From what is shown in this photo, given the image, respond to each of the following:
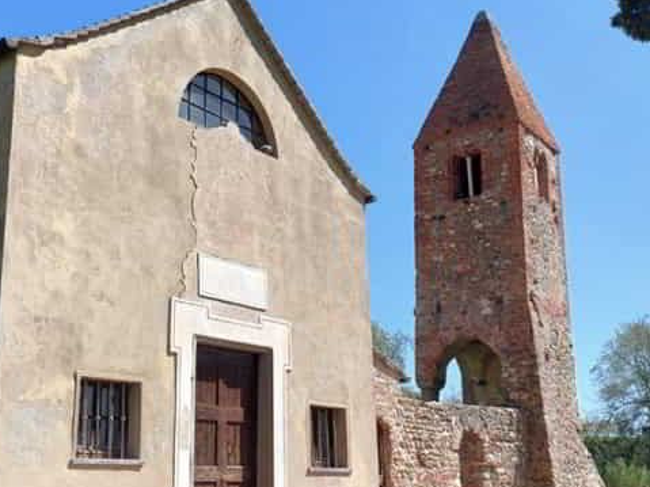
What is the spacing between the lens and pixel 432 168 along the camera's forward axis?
24168mm

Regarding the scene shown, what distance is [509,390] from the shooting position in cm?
2109

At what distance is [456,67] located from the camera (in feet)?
83.6

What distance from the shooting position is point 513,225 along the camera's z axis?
22.3m

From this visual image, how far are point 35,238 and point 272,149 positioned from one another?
4.18m

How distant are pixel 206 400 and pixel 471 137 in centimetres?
1534

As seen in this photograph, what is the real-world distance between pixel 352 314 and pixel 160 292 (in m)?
3.68

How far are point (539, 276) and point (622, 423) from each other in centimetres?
2083

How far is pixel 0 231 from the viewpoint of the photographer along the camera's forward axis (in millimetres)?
8217

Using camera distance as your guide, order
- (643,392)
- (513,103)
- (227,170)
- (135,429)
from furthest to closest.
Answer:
(643,392) > (513,103) > (227,170) > (135,429)

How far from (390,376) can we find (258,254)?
5599mm

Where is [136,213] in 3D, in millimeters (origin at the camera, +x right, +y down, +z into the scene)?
(-2083, -331, 9574)

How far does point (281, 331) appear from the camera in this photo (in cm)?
1109

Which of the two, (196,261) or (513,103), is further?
(513,103)

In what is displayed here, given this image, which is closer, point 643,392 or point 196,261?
point 196,261

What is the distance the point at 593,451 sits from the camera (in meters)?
38.6

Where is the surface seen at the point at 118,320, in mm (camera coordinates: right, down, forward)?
(-2168, 813, 9081)

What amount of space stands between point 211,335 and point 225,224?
1444mm

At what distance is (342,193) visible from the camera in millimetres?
12948

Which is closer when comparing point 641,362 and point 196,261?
point 196,261

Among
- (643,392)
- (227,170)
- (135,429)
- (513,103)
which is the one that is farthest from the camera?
(643,392)

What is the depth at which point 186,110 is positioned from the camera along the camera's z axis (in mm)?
10796

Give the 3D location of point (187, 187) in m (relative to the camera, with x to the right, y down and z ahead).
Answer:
(-1.62, -0.66, 10.30)
